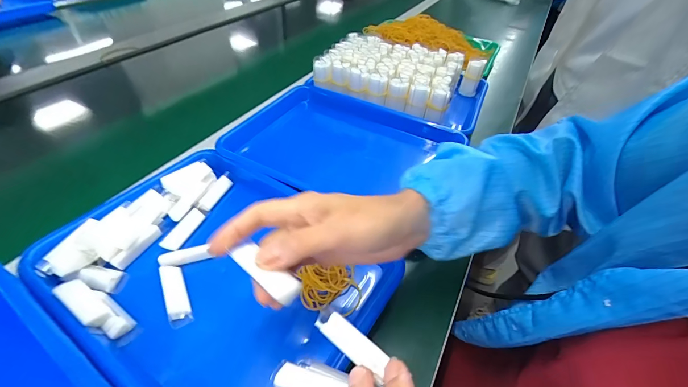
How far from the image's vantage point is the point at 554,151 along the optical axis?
290 millimetres

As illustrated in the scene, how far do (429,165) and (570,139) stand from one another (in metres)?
0.128

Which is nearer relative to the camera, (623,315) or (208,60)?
(623,315)

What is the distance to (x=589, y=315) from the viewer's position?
0.213 m

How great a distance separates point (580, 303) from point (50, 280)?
0.456m

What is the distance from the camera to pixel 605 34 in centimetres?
47.0

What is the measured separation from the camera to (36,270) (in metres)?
0.309

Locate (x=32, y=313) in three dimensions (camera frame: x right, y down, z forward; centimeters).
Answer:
(-26.2, 10.1, 26.7)

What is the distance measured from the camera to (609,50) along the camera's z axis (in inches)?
16.68

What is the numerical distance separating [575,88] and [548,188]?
28.3 centimetres

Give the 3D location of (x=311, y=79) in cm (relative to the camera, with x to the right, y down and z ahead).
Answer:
(-6.2, -21.6, 60.6)

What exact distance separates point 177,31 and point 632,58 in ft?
4.831

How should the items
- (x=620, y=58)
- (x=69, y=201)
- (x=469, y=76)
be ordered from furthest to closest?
(x=69, y=201)
(x=469, y=76)
(x=620, y=58)

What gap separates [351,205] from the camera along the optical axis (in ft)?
0.792

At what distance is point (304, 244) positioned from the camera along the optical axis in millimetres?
222

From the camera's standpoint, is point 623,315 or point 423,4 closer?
point 623,315

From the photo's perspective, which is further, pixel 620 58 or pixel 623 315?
pixel 620 58

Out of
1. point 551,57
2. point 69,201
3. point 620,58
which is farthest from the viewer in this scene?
point 69,201

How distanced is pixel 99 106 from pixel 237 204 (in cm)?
193.4

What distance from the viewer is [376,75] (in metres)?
0.554

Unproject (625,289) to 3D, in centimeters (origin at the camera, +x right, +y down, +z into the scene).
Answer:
(17.0, 5.8, 19.2)

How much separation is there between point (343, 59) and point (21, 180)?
1.069 metres

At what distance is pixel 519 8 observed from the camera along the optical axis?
4.068 feet
